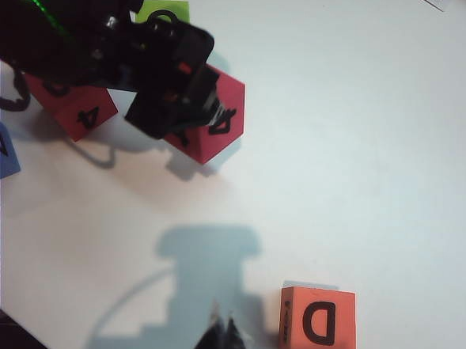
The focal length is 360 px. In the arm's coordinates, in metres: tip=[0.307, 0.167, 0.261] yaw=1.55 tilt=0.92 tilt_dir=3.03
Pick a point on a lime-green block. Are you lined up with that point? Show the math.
Lime-green block: at (183, 13)
Going straight down, the gripper lands at: (215, 324)
Gap right in the picture ≈ -0.049 m
Gap up in the picture ≈ 0.276 m
Picture right, in the arm's axes = (cos(yaw), sin(yaw)) = (cos(1.55), sin(1.55)) = (0.021, 1.000)
Picture up, in the arm's axes = (-sin(yaw), cos(yaw)) = (-1.000, 0.021)
Move = gap right · picture right + gap up · picture up = -0.049 · (0.021, 1.000) + 0.276 · (-1.000, 0.021) = (-0.277, -0.043) m
Target = tip + move = (0.307, 0.167) + (-0.277, -0.043) = (0.030, 0.124) m
Distance to move = √((-0.277)² + (-0.043)²) = 0.280 m
Lined up (within 0.02 m)? 0.280 ≥ 0.02, so no
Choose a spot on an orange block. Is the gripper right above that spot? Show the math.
Orange block: at (317, 316)
Going straight down, the gripper lands at: (215, 324)
Gap right in the picture ≈ 0.077 m
Gap up in the picture ≈ 0.008 m
Picture right, in the arm's axes = (cos(yaw), sin(yaw)) = (cos(1.55), sin(1.55)) = (0.021, 1.000)
Picture up, in the arm's axes = (-sin(yaw), cos(yaw)) = (-1.000, 0.021)
Move = gap right · picture right + gap up · picture up = 0.077 · (0.021, 1.000) + 0.008 · (-1.000, 0.021) = (-0.006, 0.077) m
Target = tip + move = (0.307, 0.167) + (-0.006, 0.077) = (0.301, 0.244) m
Distance to move = √((-0.006)² + 0.077²) = 0.077 m
Lined up (within 0.02 m)? 0.077 ≥ 0.02, so no
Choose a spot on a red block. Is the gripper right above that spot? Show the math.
Red block: at (80, 108)
Going straight down, the gripper lands at: (215, 324)
Gap right in the picture ≈ -0.130 m
Gap up in the picture ≈ 0.172 m
Picture right, in the arm's axes = (cos(yaw), sin(yaw)) = (cos(1.55), sin(1.55)) = (0.021, 1.000)
Picture up, in the arm's axes = (-sin(yaw), cos(yaw)) = (-1.000, 0.021)
Move = gap right · picture right + gap up · picture up = -0.130 · (0.021, 1.000) + 0.172 · (-1.000, 0.021) = (-0.175, -0.126) m
Target = tip + move = (0.307, 0.167) + (-0.175, -0.126) = (0.132, 0.041) m
Distance to move = √((-0.175)² + (-0.126)²) = 0.216 m
Lined up (within 0.02 m)? 0.216 ≥ 0.02, so no
